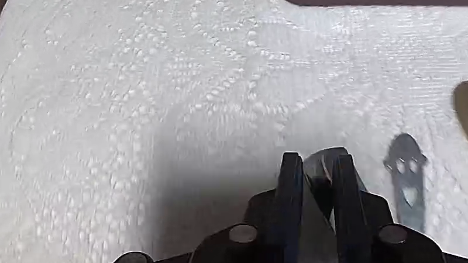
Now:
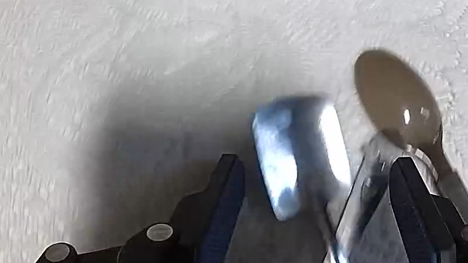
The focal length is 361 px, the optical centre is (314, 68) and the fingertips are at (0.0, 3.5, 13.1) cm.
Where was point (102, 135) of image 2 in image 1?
[236, 167]
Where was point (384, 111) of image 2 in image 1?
out of view
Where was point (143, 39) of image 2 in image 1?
[269, 79]
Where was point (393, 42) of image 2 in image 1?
out of view
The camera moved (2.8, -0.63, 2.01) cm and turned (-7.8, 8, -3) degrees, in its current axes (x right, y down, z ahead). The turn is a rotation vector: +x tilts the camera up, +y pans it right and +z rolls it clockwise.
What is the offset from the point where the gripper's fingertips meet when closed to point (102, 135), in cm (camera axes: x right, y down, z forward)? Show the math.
Match in image 1: (236, 167)
Lens distortion: too large to triangulate
Depth ≈ 11.5 cm
Right of the camera ≈ -7.9 cm
Down from the camera ≈ 2.5 cm
Offset = (right, down, depth) − fingertips = (-7.9, 2.5, 11.5) − (0.0, 3.5, 13.1) = (-7.9, -1.0, -1.6) cm
Between the fingers? no
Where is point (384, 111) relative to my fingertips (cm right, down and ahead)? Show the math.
Match in image 1: out of view, so can't triangulate
Depth ≈ 14.0 cm
Right of the camera = (x − centre x) × depth / focal length = (384 − 314) × 14.0 / 361 = 2.7 cm
Down from the camera = (y − centre y) × depth / focal length = (111 − 68) × 14.0 / 361 = 1.7 cm
Offset = (right, down, depth) − fingertips = (2.7, 1.7, 14.0) − (0.0, 3.5, 13.1) = (2.7, -1.8, 0.9) cm
Between the fingers? maybe
